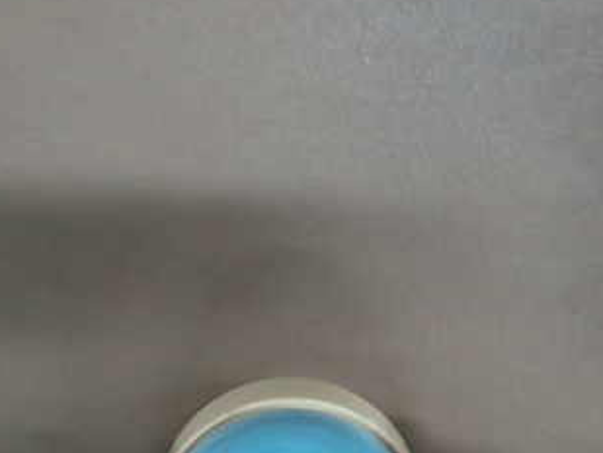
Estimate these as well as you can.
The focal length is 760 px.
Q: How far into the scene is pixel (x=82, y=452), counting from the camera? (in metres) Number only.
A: 0.181
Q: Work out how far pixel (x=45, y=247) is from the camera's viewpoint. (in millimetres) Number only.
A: 174
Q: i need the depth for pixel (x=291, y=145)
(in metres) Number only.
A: 0.173
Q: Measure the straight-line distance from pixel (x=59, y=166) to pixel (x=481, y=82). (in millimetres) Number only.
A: 98
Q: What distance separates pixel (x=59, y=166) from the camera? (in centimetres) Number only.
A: 17.2
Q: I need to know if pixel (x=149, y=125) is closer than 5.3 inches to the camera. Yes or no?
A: no
